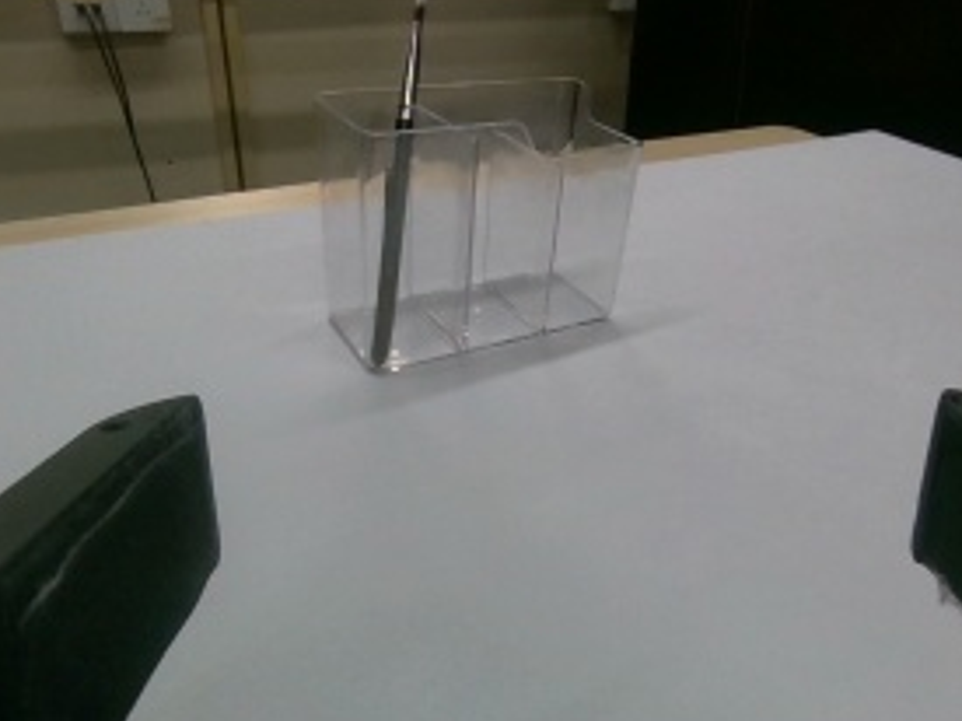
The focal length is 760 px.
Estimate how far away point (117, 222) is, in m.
0.486
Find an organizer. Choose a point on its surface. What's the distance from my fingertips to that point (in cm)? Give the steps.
Where the fingertips would meet: at (556, 424), depth ≈ 11.4 cm
Organizer: at (519, 169), depth ≈ 29.7 cm
Forward = object depth - fingertip depth = 29.7 - 11.4 = 18.3 cm
Right of the fingertips ≈ 0.1 cm
Down from the fingertips ≈ -8.8 cm
Distance = sqrt(forward^2 + right^2 + down^2) = sqrt(18.3^2 + 0.1^2 + (-8.8)^2) = 20.3 cm
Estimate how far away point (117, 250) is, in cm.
39.9
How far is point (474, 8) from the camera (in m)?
1.630
